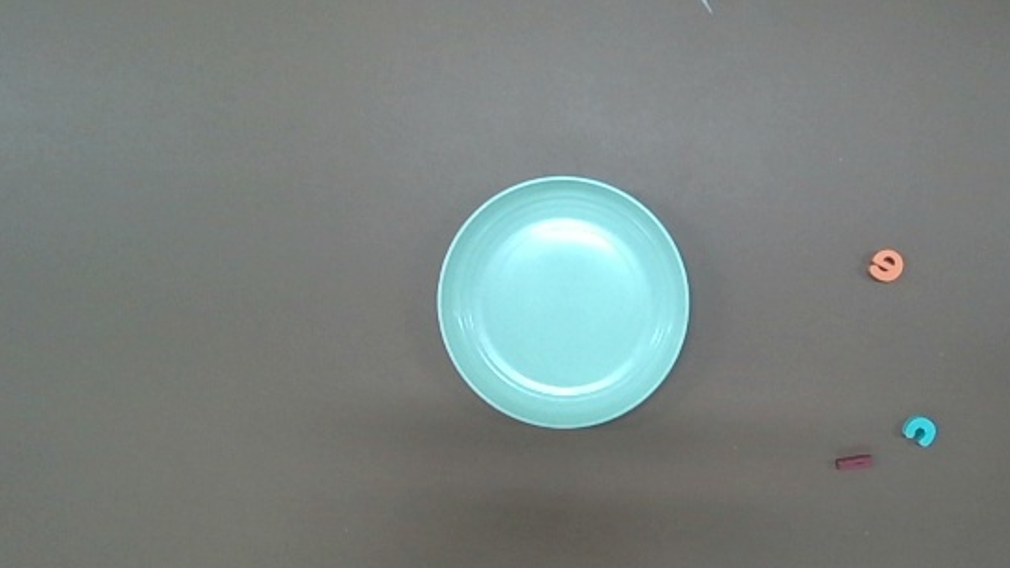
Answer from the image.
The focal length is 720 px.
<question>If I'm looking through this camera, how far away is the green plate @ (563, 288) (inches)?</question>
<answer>22.8 inches</answer>
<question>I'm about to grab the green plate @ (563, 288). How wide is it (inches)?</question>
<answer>7.7 inches</answer>
